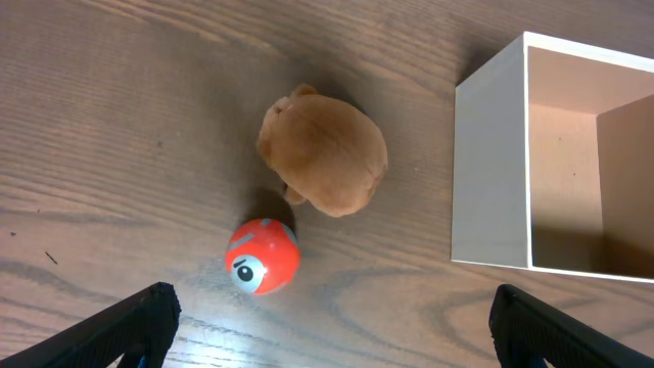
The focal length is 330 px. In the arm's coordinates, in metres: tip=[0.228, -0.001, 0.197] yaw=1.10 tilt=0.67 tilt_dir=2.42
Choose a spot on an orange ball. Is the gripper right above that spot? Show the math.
Orange ball: at (262, 255)
Going straight down, the gripper lands at: (286, 268)
Gap right in the image ≈ -0.018 m
Gap up in the image ≈ 0.010 m
Image right, in the arm's axes = (cos(yaw), sin(yaw)) = (cos(1.10), sin(1.10)) = (0.454, 0.891)
Image up, in the arm's axes = (-sin(yaw), cos(yaw)) = (-0.891, 0.454)
Move = gap right × image right + gap up × image up = -0.018 × (0.454, 0.891) + 0.010 × (-0.891, 0.454) = (-0.017, -0.011) m
Target = tip + move = (0.228, -0.001) + (-0.017, -0.011) = (0.211, -0.012) m
Length of the move = √((-0.017)² + (-0.011)²) = 0.02025 m
Lined up (within 0.02 m)? 0.02025 ≥ 0.02, so no
